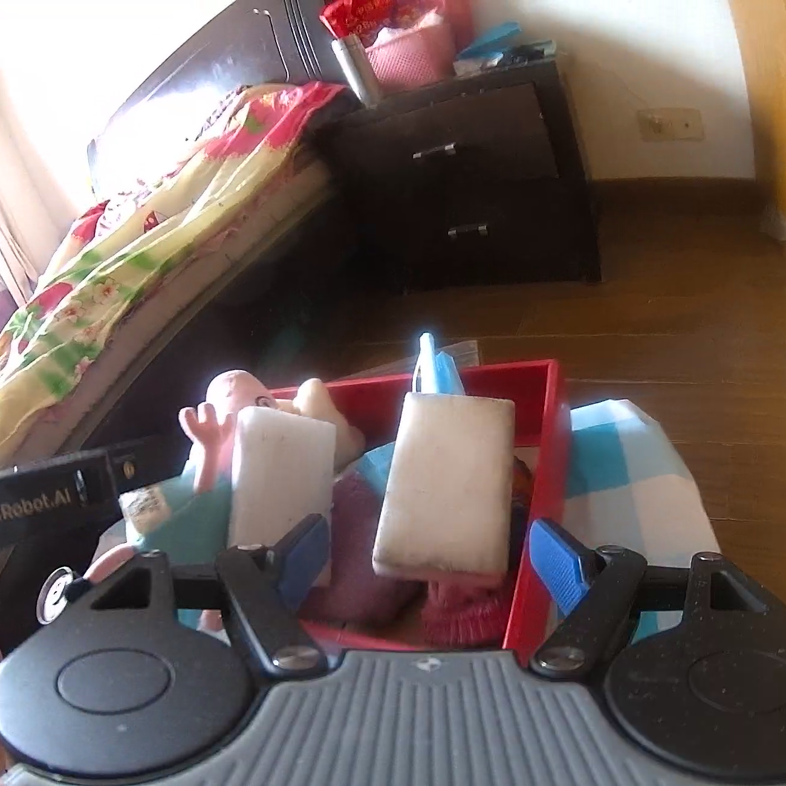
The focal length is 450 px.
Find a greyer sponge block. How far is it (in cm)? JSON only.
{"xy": [442, 528], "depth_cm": 20.0}
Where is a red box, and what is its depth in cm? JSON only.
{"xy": [533, 383], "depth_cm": 28.3}
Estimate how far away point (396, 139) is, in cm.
78.9
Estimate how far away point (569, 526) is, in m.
0.263
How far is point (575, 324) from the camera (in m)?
0.823
